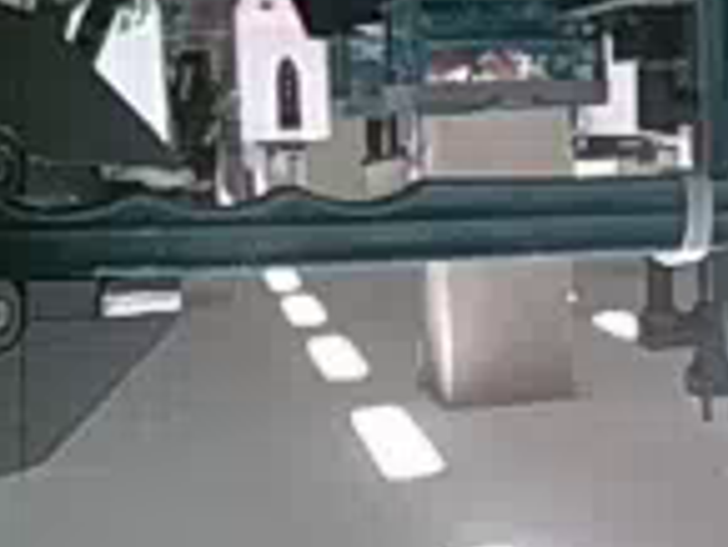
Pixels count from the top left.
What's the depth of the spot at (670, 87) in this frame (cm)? About 207.1 cm.
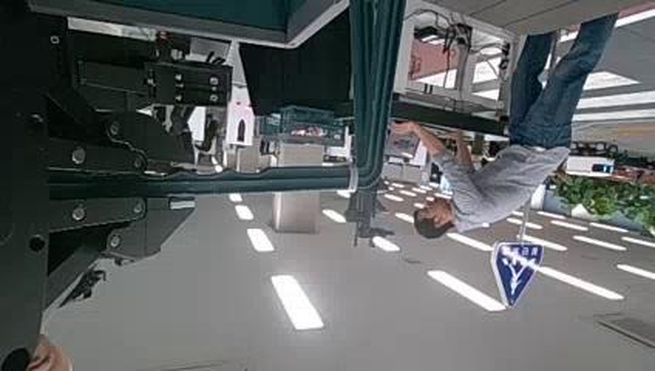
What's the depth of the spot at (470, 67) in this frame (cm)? About 253.1 cm.
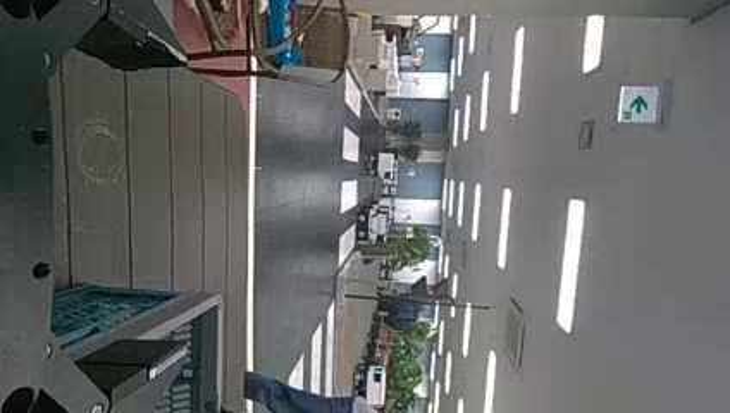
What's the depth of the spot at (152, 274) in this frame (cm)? About 54.7 cm.
